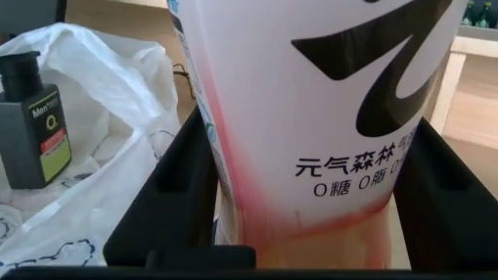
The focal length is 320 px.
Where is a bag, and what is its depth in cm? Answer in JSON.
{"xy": [46, 226], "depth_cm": 29.2}
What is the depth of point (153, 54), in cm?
41.5
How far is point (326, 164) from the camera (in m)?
0.07
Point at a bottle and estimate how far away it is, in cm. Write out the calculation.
Position in the image: (23, 109)
Opposite edges: (10, 55), (46, 184)
Span in the image = √((46 - 10)² + (184 - 55)²) = 134 px
Physical span ≈ 13.5 cm
Depth = focal length × physical span / span in the image = 320 × 13.5 / 134 = 32.2 cm
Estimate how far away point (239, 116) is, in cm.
6.9
